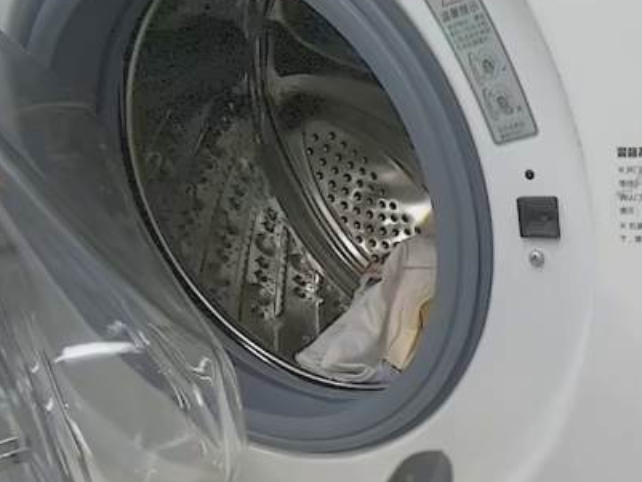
For this image, determine the depth of the surface at (229, 37).
A) 28 in
B) 55 in
A
Which object, the surface at (204, 165) or the surface at (500, 287), has more distance to the camera?
A) the surface at (500, 287)
B) the surface at (204, 165)
B
Along the viewing direction, how far away is the surface at (522, 477)?
A) 49 in
B) 28 in
C) 16 in
C
What distance separates the surface at (561, 199) from the camera?
A) 14 in
B) 8 in
A
Is the surface at (280, 186) in front of the surface at (112, 103), as seen from the camera?
A) Yes
B) No
B
If you measured straight from the surface at (561, 199) to the surface at (204, 165) with a ruler, what would you get?
A) 17 in
B) 34 in
A
